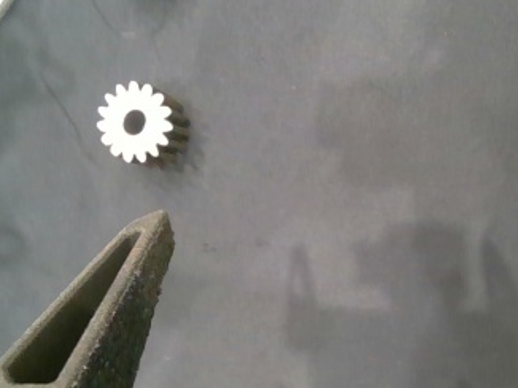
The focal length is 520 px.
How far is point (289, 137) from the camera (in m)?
0.28
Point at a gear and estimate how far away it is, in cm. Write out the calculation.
Pixel: (145, 123)
Opposite edges: (102, 118), (186, 127)
Apparent span = √((186 − 102)² + (127 − 118)²) = 84 px
Actual span ≈ 4.4 cm
Depth = focal length × actual span ÷ apparent span = 520 × 4.4 ÷ 84 = 27.2 cm
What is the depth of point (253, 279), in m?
0.29
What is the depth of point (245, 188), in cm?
29.1
